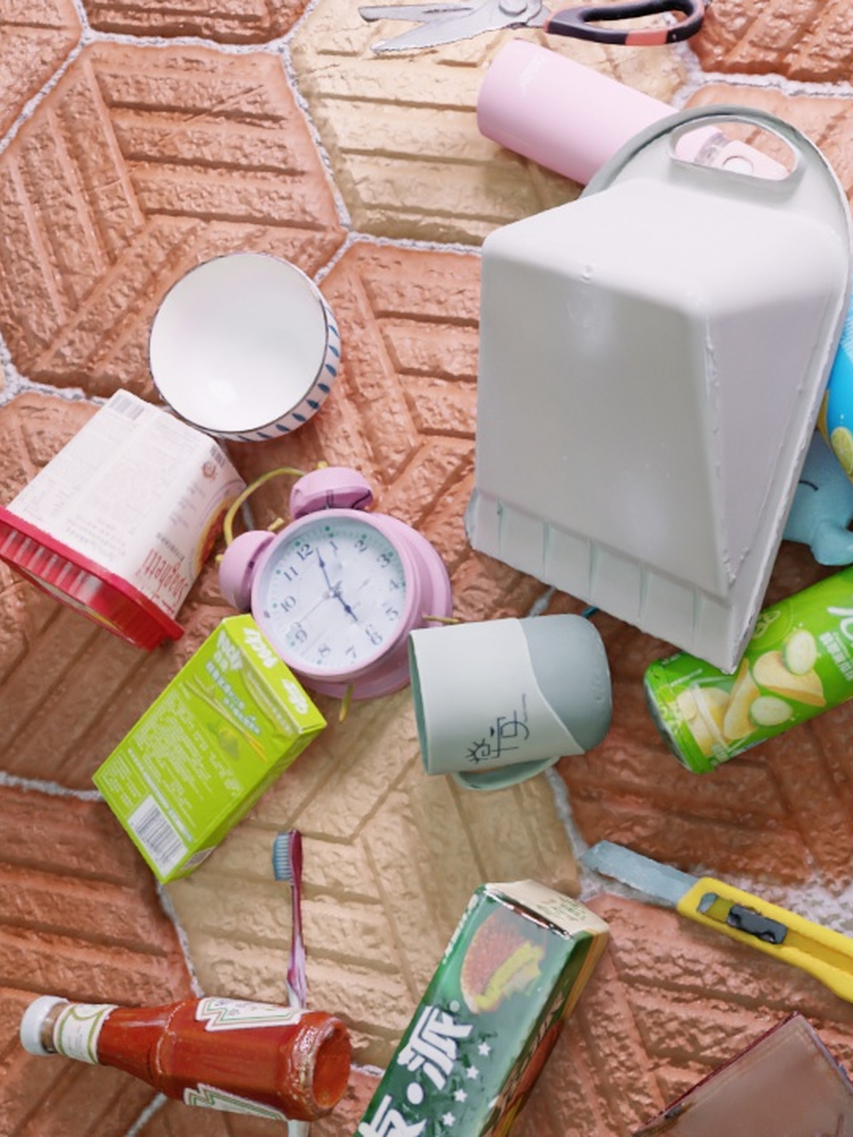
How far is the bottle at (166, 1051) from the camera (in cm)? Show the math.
Opposite edges: (20, 1026), (350, 1072)
True span ≈ 19.3 cm
Apparent span = sqrt((350 - 20)^2 + (1072 - 1026)^2) = 333 px
Focal length ≈ 1450 px
Distance = focal length * true span / apparent span = 1450 * 19.3 / 333 = 84.0 cm
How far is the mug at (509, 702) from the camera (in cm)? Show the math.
Opposite edges: (413, 700), (612, 700)
True span ≈ 11.5 cm
Apparent span = 612 - 413 = 199 px
Distance = focal length * true span / apparent span = 1450 * 11.5 / 199 = 83.8 cm
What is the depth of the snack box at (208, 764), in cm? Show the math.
Opposite edges: (285, 664), (128, 836)
True span ≈ 13.8 cm
Apparent span = sqrt((285 - 128)^2 + (836 - 664)^2) = 233 px
Distance = focal length * true span / apparent span = 1450 * 13.8 / 233 = 85.9 cm
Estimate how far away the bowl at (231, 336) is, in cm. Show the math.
Opposite edges: (147, 347), (340, 347)
True span ≈ 12.1 cm
Apparent span = 340 - 147 = 193 px
Distance = focal length * true span / apparent span = 1450 * 12.1 / 193 = 90.9 cm
